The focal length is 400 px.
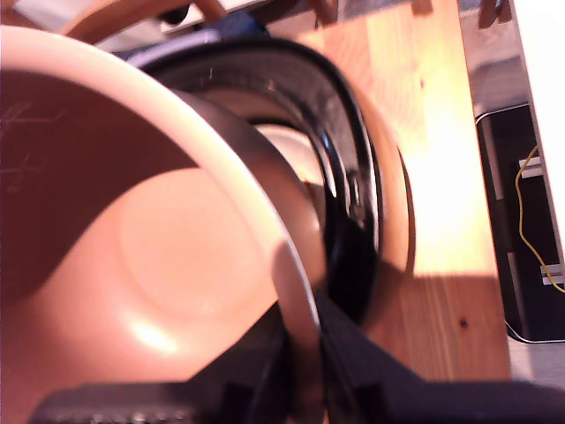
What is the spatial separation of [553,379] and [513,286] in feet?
0.899

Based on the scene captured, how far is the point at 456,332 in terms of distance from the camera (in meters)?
0.368

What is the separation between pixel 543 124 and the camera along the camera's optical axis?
1.143 feet

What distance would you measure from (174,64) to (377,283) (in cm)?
20.0

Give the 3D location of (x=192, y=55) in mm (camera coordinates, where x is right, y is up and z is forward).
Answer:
(-63, 106, 274)

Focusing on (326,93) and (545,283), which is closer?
(326,93)

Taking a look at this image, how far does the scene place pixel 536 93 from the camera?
353mm

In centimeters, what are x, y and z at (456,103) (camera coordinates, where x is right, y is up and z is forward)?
(16.1, 10.0, 37.8)

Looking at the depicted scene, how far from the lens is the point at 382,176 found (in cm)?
24.0

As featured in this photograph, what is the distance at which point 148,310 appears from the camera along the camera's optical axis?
18.6 centimetres

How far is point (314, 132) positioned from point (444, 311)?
23.1 cm

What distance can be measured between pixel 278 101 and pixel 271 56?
0.030 meters

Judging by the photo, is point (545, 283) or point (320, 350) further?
point (545, 283)

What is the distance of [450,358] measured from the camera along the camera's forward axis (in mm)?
369

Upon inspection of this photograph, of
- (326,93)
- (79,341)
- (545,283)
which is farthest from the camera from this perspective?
(545,283)

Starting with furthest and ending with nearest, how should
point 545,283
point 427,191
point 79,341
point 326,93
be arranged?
point 545,283
point 427,191
point 326,93
point 79,341

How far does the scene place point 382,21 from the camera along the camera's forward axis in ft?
1.333

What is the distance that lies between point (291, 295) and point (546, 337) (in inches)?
41.53

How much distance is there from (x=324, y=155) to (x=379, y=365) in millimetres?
169

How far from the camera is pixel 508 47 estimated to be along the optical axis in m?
0.992

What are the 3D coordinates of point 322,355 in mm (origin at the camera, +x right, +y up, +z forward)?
(9, -37, 102)

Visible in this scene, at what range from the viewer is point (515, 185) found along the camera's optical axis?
36.57 inches

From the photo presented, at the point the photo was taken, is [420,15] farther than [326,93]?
Yes
